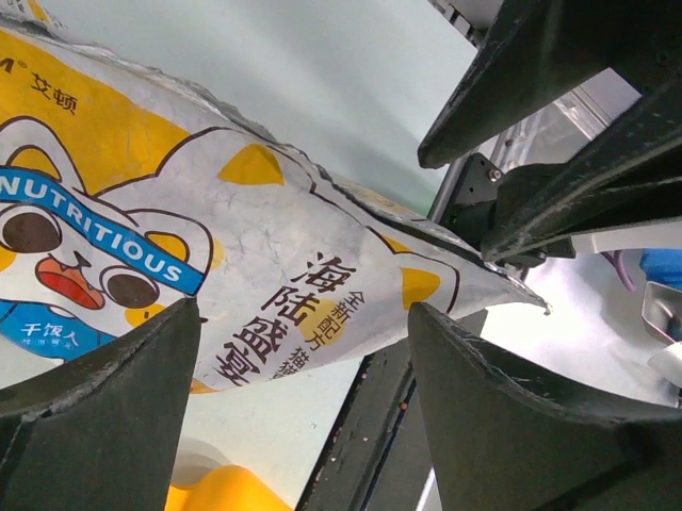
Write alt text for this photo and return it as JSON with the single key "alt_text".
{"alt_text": "A white and yellow pet food bag with cartoon animal faces, seen close up between the black fingers of a gripper."}

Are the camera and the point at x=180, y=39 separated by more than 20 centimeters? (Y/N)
Y

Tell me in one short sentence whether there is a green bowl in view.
No, there is no green bowl in view.

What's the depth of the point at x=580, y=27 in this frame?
About 15 centimeters

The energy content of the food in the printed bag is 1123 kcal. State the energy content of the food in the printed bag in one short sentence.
The food in the printed bag has an energy content of 1123 kcal.

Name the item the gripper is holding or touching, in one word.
Bag

